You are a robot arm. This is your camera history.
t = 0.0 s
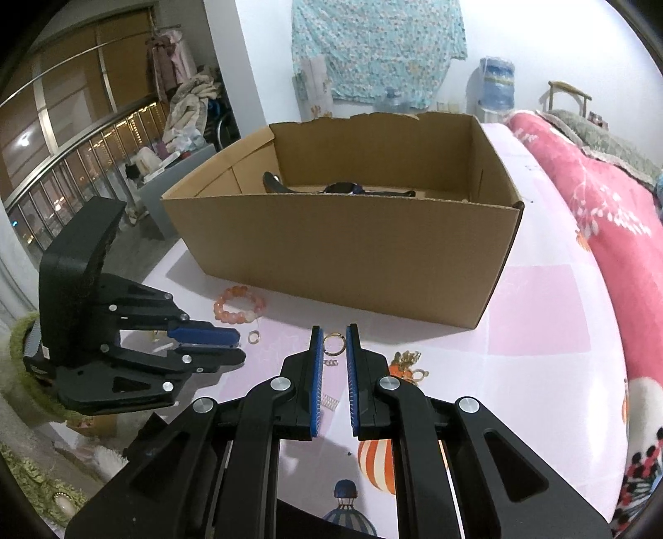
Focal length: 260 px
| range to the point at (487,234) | 114 millimeters. |
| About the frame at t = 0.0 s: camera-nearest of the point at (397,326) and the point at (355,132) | The point at (397,326). |
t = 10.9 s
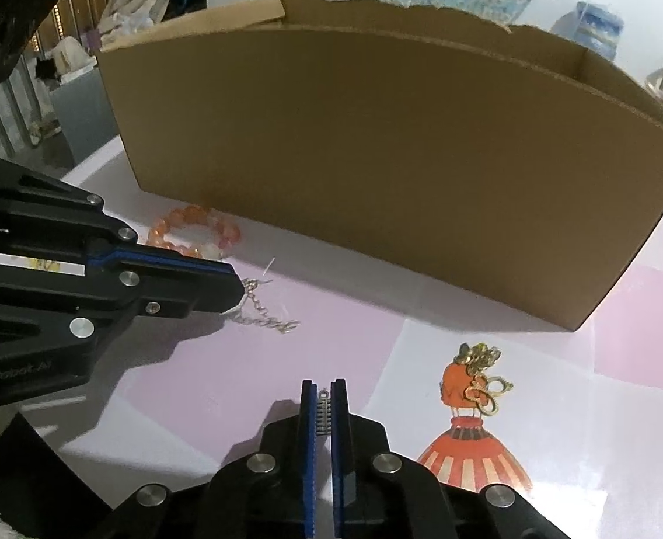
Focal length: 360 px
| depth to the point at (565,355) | 142 millimeters. |
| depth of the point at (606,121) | 82 millimeters. |
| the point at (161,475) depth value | 111 millimeters. |
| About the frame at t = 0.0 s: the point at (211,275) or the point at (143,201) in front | The point at (211,275). |
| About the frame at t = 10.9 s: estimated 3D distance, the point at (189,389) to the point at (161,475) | 39 millimeters. |
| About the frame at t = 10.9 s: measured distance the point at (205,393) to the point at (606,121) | 180 millimeters. |
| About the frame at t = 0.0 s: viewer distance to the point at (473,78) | 1282 millimeters. |
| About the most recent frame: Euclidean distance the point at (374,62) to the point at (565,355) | 151 millimeters. |
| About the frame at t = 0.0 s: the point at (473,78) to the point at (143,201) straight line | 2394 millimeters. |
